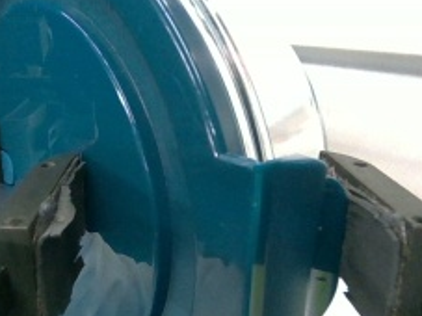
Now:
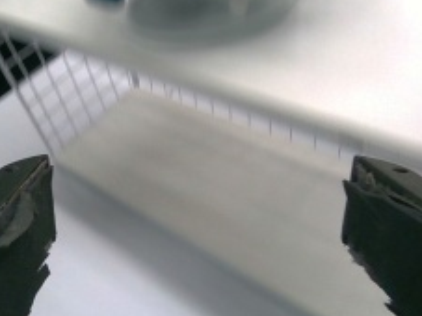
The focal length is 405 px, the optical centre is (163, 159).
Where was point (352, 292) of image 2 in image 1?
out of view
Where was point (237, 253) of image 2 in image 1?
out of view
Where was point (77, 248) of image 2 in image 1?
hidden
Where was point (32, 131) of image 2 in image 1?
hidden
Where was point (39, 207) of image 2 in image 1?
on the gripper
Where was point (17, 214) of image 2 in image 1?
on the gripper
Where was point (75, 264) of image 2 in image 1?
hidden
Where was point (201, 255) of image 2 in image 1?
hidden
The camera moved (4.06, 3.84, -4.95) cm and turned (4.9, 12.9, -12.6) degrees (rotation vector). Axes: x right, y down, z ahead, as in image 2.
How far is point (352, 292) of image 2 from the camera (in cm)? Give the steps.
In image 1: out of view, so can't triangulate
Depth ≈ 30.3 cm
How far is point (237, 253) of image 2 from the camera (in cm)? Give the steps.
In image 1: out of view, so can't triangulate
Depth ≈ 35.2 cm
